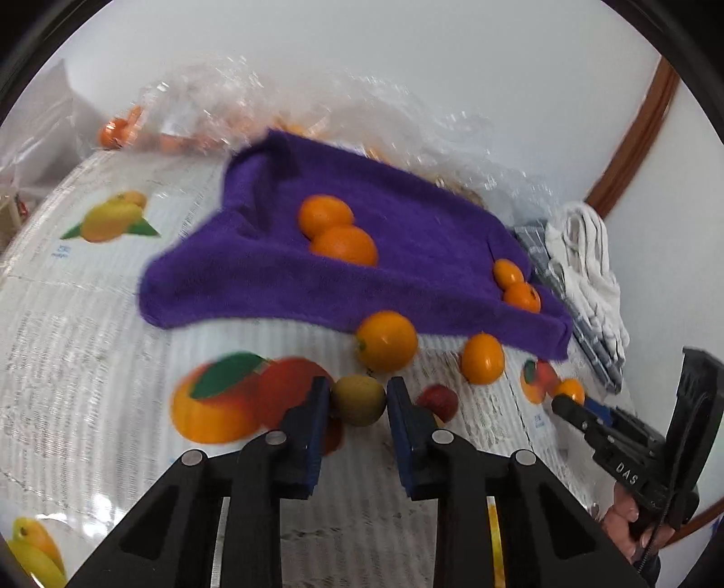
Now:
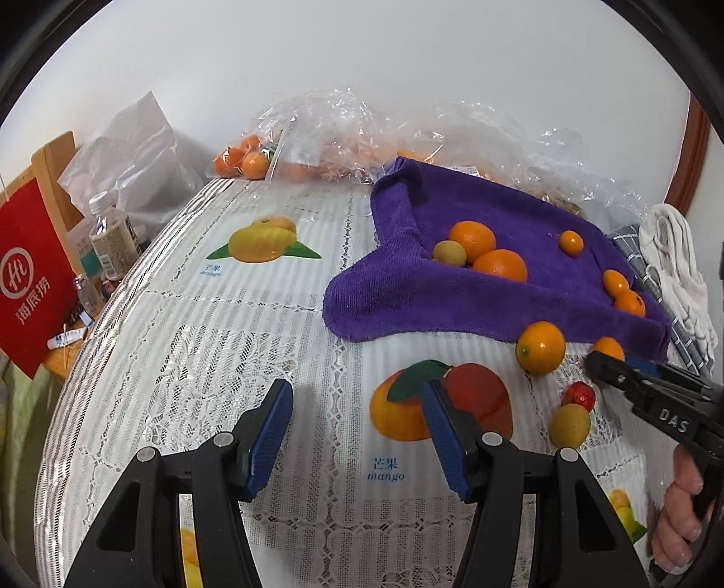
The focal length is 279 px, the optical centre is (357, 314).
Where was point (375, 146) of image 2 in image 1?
[255, 117]
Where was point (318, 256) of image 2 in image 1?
[157, 234]
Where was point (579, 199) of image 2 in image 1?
[478, 186]
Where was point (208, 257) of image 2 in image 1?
[62, 237]
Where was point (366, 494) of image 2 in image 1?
hidden
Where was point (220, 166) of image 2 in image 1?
[103, 137]
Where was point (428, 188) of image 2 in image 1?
[299, 163]
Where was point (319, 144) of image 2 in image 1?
[194, 115]
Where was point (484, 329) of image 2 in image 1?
[318, 317]
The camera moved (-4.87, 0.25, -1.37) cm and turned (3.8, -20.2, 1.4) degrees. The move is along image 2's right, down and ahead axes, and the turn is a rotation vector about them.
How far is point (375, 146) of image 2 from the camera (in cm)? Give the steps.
In image 1: (255, 117)
Lens distortion: too large to triangulate
Depth by eye: about 28.1 cm
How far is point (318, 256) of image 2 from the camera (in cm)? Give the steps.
In image 1: (157, 234)
Lens distortion: too large to triangulate
Depth by eye: about 20.4 cm
